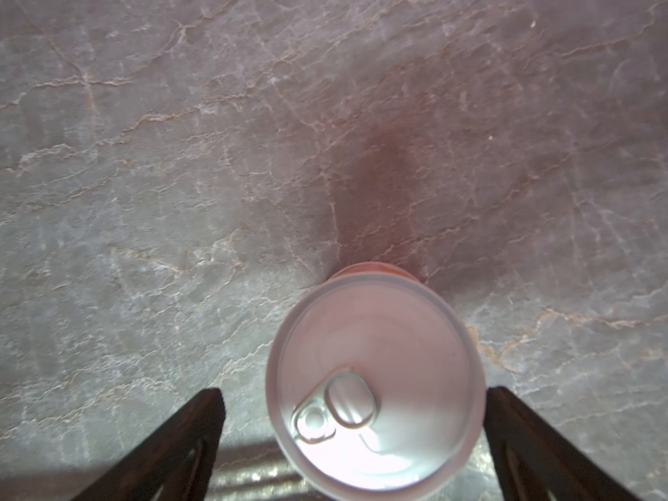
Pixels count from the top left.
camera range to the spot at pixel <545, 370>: 0.14 m
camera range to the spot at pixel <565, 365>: 0.14 m
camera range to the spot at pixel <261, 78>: 0.17 m
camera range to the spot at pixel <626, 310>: 0.14 m
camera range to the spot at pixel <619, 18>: 0.14 m
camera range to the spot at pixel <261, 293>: 0.17 m
